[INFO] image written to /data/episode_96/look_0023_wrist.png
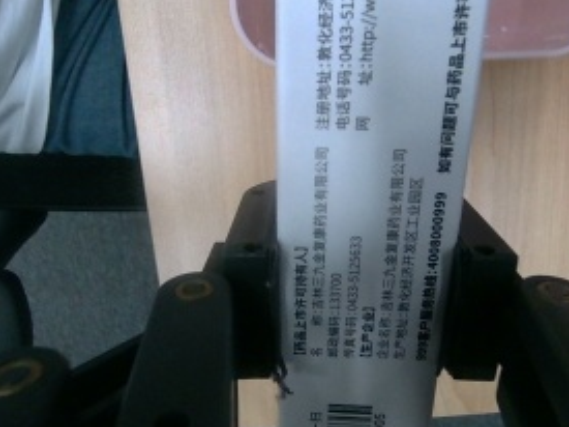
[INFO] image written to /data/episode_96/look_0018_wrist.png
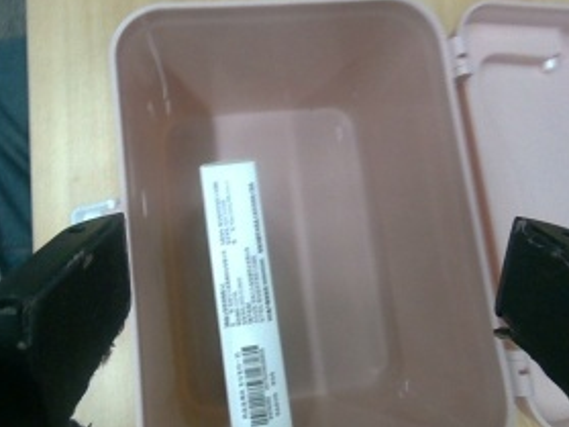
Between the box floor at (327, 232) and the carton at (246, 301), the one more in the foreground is the carton.
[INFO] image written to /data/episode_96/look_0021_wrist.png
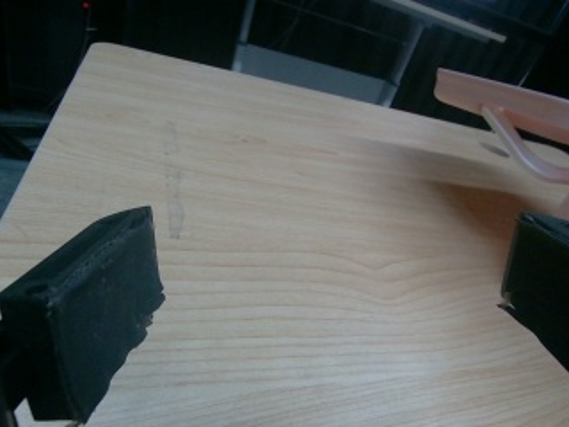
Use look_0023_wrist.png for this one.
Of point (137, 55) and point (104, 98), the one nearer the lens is point (137, 55).
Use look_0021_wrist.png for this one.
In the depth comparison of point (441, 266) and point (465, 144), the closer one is point (441, 266).
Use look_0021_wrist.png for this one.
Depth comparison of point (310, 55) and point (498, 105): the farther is point (310, 55).
